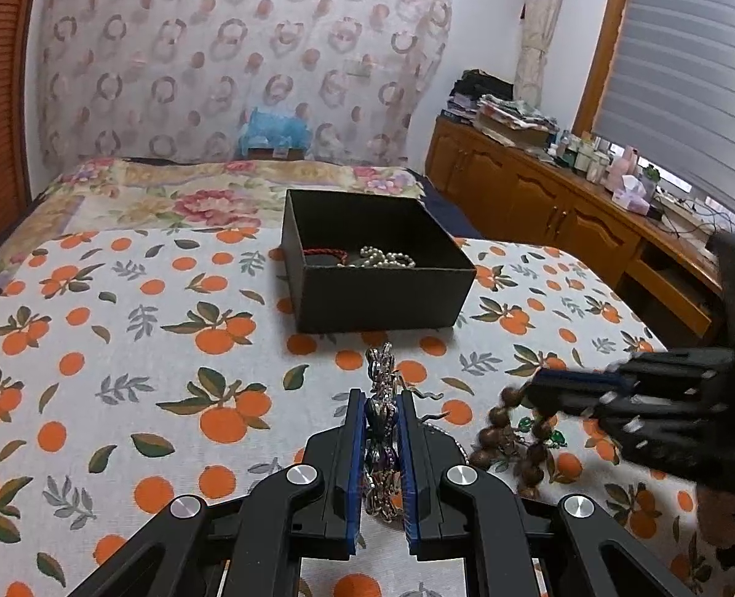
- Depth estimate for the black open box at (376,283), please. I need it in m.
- 0.252 m.
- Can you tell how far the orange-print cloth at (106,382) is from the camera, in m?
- That's 0.191 m.
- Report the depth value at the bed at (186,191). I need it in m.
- The bed at (186,191) sits about 1.108 m away.
